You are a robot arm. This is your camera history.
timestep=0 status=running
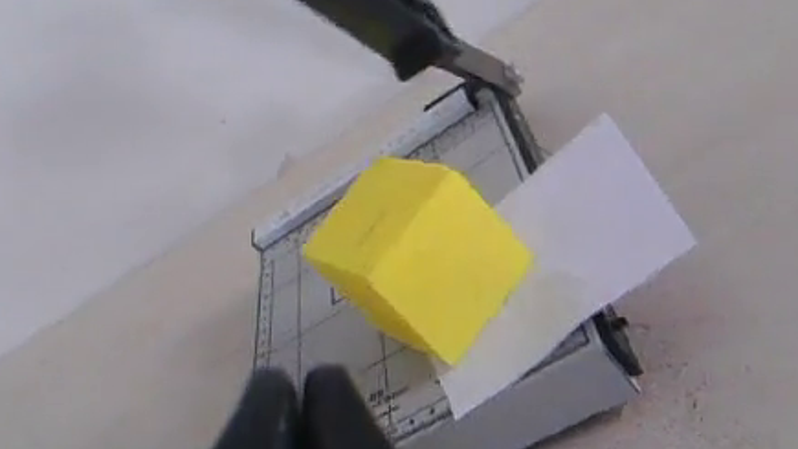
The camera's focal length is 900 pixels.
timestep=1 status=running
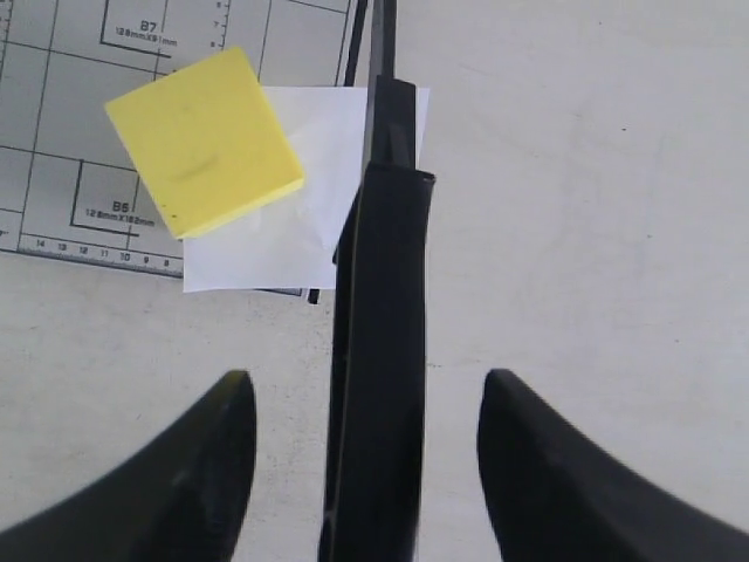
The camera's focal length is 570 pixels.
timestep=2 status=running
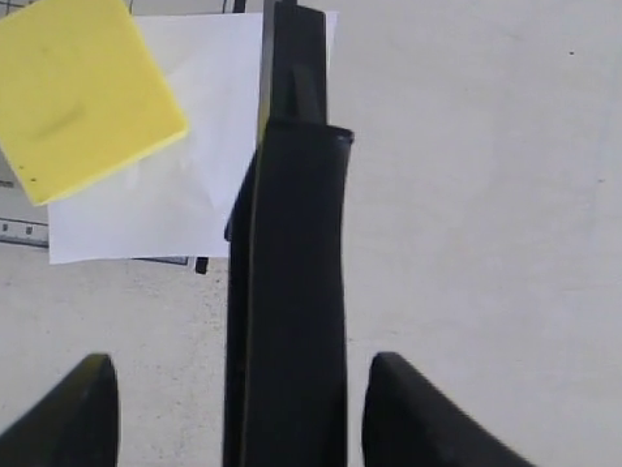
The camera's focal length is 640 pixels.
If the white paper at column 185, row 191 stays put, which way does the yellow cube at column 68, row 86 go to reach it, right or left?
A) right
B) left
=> A) right
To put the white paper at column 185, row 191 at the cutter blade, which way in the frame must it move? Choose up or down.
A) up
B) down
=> B) down
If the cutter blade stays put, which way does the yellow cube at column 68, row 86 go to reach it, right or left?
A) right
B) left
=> A) right
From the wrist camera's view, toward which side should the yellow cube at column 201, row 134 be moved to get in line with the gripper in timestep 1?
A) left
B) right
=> B) right
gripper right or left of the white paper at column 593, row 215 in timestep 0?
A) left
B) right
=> A) left
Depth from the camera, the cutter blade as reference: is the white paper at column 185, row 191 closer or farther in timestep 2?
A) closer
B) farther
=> B) farther
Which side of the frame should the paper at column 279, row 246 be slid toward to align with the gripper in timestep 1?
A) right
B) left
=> A) right
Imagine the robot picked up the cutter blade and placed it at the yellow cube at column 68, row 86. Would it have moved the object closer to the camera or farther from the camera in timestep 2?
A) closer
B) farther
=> B) farther
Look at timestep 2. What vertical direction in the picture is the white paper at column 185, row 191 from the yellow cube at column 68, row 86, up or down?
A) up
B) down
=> B) down
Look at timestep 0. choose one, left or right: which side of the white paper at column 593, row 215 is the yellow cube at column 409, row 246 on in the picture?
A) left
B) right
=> A) left
